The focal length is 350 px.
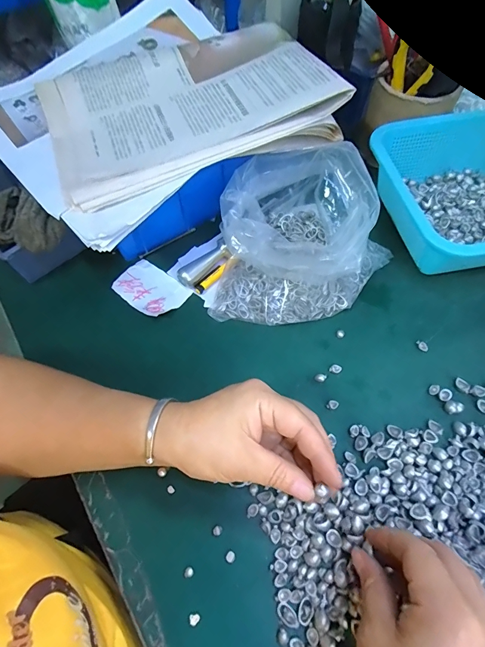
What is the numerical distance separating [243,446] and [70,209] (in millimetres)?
253

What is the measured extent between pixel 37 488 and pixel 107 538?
24.4 centimetres

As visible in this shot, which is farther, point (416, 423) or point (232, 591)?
point (416, 423)

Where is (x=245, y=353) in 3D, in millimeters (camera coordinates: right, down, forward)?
(3, 29, 336)

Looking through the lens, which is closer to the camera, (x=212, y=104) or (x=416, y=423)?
(x=416, y=423)

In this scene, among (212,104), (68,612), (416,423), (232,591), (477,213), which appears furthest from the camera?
(477,213)

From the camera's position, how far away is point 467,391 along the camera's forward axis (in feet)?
1.021

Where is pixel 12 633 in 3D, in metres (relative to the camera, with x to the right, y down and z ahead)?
(-0.112, 0.150, 0.168)

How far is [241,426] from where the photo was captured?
0.726 ft

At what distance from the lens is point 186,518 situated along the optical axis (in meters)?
0.270

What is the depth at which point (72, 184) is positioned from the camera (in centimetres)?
31.2

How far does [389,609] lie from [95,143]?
0.428 meters

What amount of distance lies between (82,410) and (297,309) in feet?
0.692

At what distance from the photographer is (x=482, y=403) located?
30.6 cm

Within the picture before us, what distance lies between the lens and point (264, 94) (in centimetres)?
33.6

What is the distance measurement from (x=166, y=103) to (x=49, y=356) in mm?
279

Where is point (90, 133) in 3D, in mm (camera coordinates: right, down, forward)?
(-152, -189, 346)

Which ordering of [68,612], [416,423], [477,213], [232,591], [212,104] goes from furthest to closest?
[477,213] > [212,104] > [416,423] > [232,591] > [68,612]

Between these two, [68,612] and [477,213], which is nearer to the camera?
[68,612]

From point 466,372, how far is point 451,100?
1.006 ft

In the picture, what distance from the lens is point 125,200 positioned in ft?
1.002

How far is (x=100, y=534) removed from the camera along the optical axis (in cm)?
26.6

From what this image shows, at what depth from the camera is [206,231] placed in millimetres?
423
